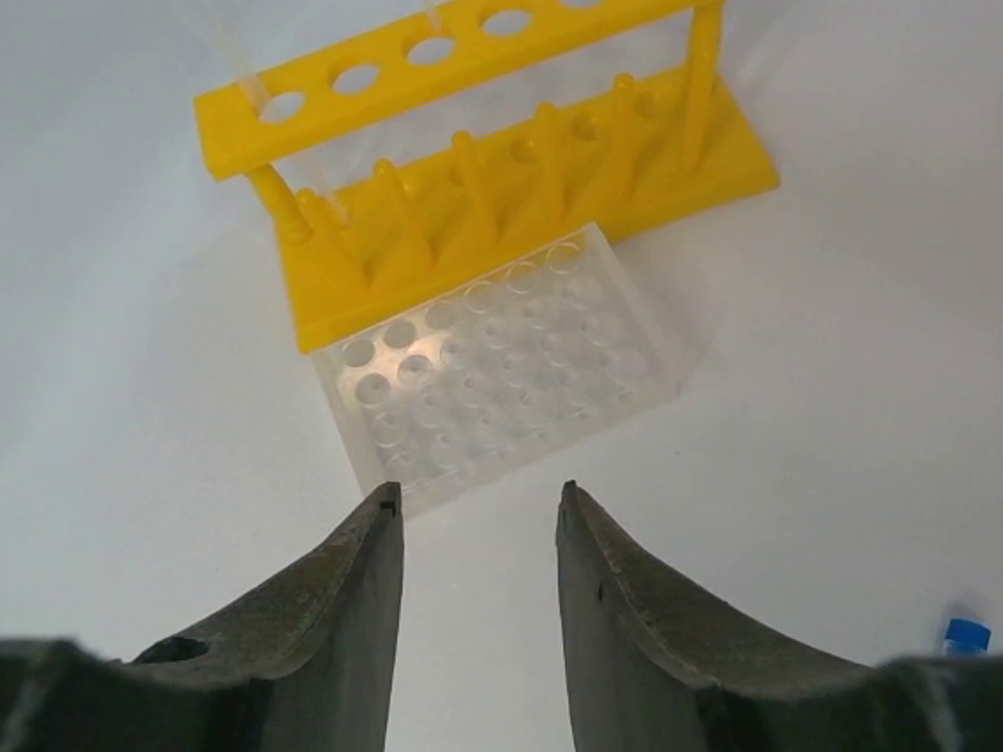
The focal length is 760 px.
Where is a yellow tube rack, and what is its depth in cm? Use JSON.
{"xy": [620, 161], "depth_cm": 34.4}
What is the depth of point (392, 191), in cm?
32.7
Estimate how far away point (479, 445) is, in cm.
32.6
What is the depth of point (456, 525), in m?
0.316
